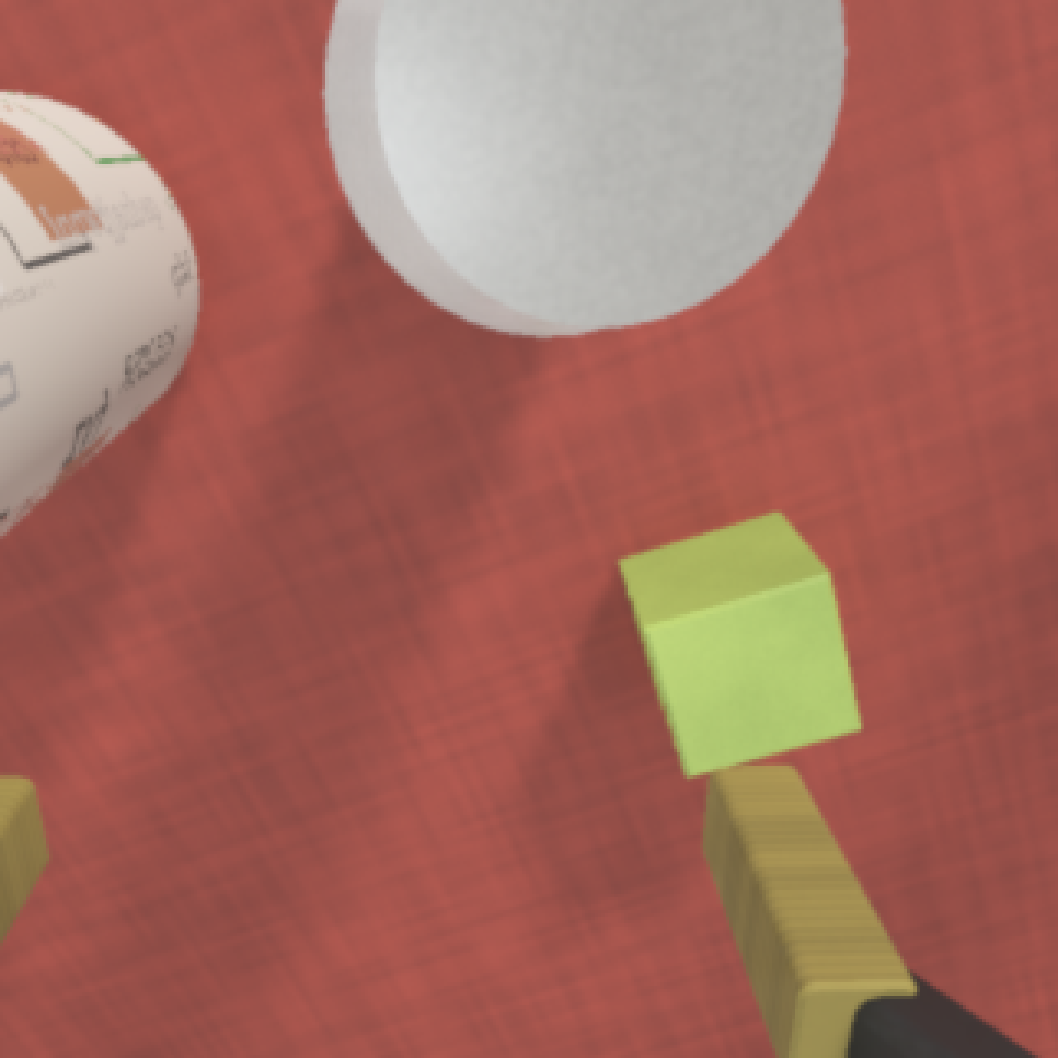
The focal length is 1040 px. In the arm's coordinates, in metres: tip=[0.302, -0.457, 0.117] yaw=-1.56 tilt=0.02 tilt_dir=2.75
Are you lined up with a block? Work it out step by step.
Block: pixel (744, 642)
Going straight down, the gripper lands at: (418, 486)
Offset right in the picture ≈ 0.066 m
Offset up in the picture ≈ -0.021 m
Picture right, in the arm's axes = (cos(yaw), sin(yaw)) = (cos(-1.56), sin(-1.56)) = (0.011, -1.000)
Picture up, in the arm's axes = (-sin(yaw), cos(yaw)) = (1.000, 0.011)
Move = offset right × picture right + offset up × picture up = 0.066 × (0.011, -1.000) + (-0.021) × (1.000, 0.011) = (-0.020, -0.066) m
Target = tip + move = (0.302, -0.457) + (-0.020, -0.066) = (0.282, -0.523) m
Length of the move = √((-0.020)² + (-0.066)²) = 0.069 m
Lined up (within 0.02 m)? 0.069 ≥ 0.02, so no
